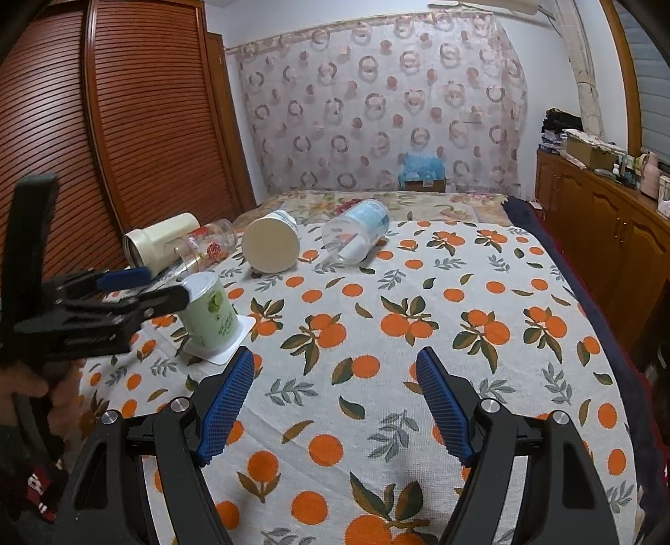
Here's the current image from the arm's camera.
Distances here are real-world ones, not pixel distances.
### The spot at pixel (373, 272) to the spot at pixel (545, 313), how far? A rough figure will do.
Close to 19 cm.

### Which is nearest the camera out of the spot at pixel (350, 224) and the spot at pixel (232, 483)?
The spot at pixel (232, 483) is nearer the lens.

### If I'm looking through this camera, how far away is the spot at pixel (512, 153)? A rough figure will do.
Looks like 158 cm.

### Okay, the spot at pixel (368, 195) versus the spot at pixel (545, 313): which one's closer to the camera?
The spot at pixel (545, 313) is in front.

### Which is the far one, the spot at pixel (373, 272) or the spot at pixel (453, 436)?
I think the spot at pixel (373, 272).

### Distance between the spot at pixel (512, 153) and the spot at pixel (232, 483) please
A rough figure will do.
My estimate is 230 cm.

